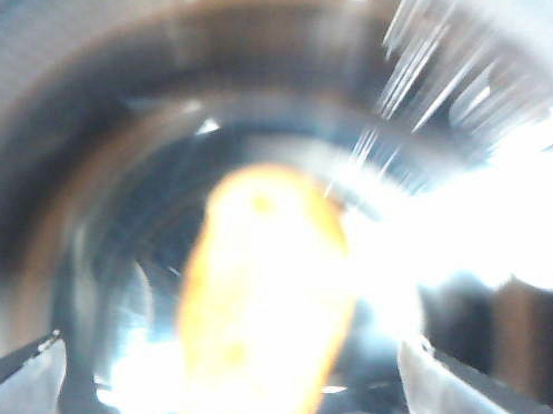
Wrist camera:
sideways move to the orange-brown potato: Right by 0.6 cm.
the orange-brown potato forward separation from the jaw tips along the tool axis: 2.2 cm.
